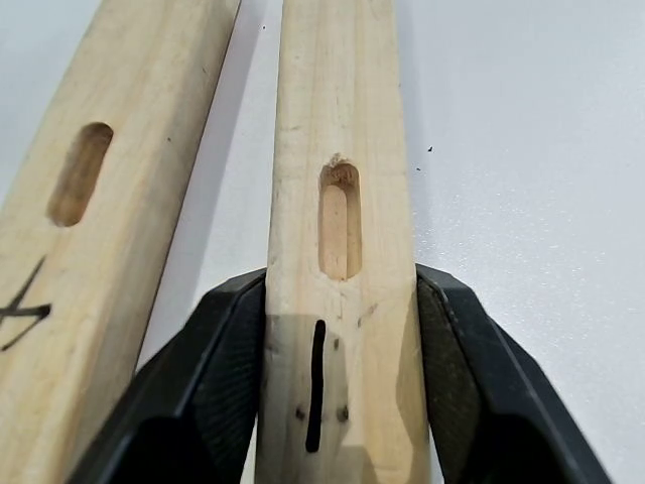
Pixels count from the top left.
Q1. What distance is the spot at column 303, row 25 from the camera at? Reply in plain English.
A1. It's 115 mm away.

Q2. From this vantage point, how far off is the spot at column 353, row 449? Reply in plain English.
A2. 70 mm from the camera.

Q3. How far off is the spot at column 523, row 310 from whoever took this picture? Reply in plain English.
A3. 105 mm from the camera.

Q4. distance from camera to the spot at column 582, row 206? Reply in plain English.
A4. Maybe 115 mm.

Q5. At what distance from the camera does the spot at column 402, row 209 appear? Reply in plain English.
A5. 90 mm.

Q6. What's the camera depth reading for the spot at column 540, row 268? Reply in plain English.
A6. The spot at column 540, row 268 sits about 109 mm away.

